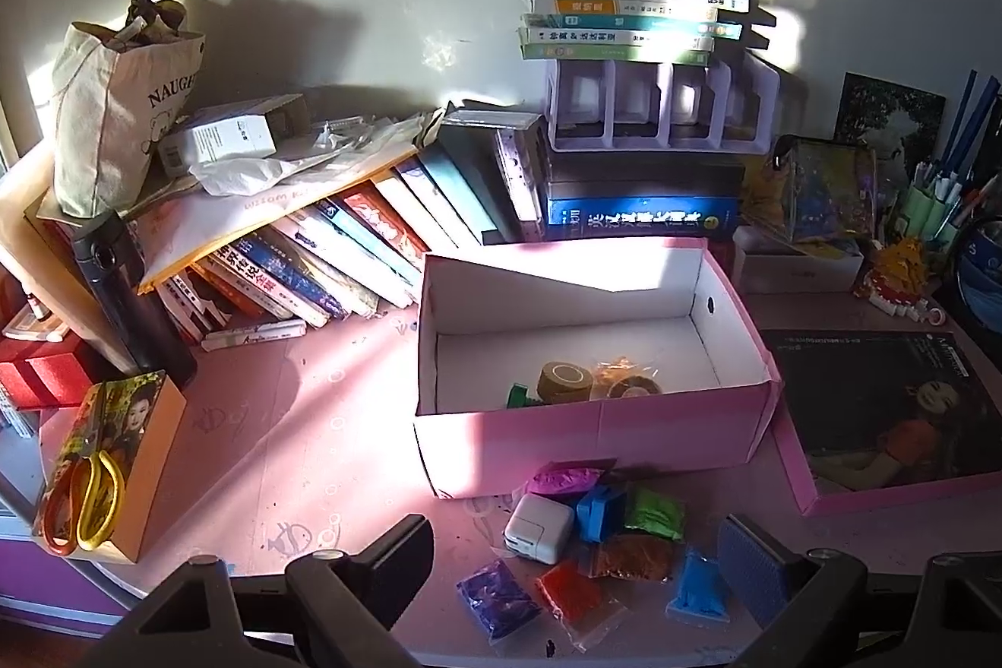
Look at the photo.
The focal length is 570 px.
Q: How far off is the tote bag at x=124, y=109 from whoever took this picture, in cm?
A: From the lens, the tote bag at x=124, y=109 is about 36.6 cm away.
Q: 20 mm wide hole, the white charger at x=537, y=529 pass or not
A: No.
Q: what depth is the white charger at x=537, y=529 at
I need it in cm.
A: Seen from the camera, the white charger at x=537, y=529 lies at a depth of 42.0 cm.
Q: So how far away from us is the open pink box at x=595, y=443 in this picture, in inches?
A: Relative to the camera, the open pink box at x=595, y=443 sits at a depth of 17.2 in.
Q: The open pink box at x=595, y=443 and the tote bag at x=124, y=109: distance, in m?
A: Going straight from the open pink box at x=595, y=443 to the tote bag at x=124, y=109 covers 0.549 m.
